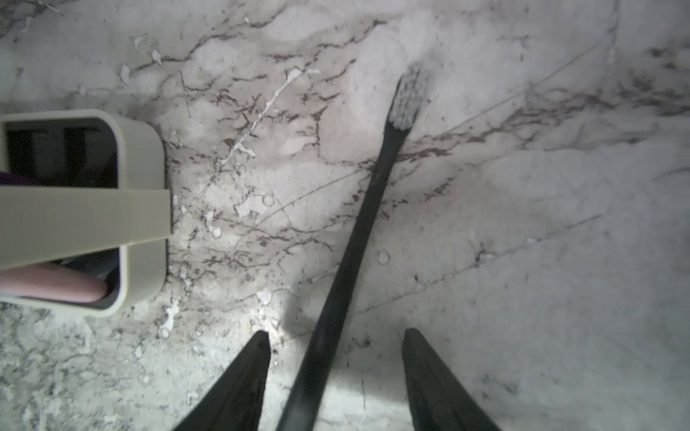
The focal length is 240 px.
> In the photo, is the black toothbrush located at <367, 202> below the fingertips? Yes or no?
No.
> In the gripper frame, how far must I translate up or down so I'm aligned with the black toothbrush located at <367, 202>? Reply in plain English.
About 4.8 cm up.
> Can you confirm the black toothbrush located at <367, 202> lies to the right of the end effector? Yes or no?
Yes.
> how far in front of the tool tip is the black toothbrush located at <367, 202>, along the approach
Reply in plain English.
Approx. 2.3 cm.
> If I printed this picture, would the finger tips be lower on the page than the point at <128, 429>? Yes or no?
No.
